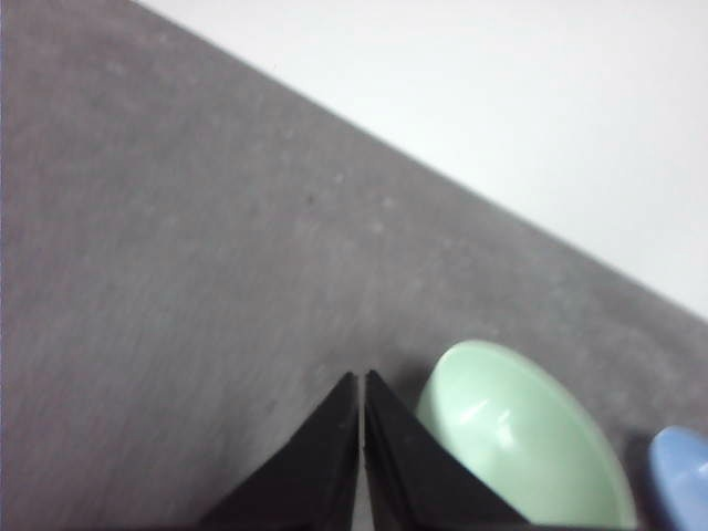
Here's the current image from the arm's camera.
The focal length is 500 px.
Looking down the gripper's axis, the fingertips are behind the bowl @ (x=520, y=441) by 172 millimeters.
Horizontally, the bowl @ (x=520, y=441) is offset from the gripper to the right.
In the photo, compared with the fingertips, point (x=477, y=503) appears lower.
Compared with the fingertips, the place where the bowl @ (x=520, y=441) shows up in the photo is lower.
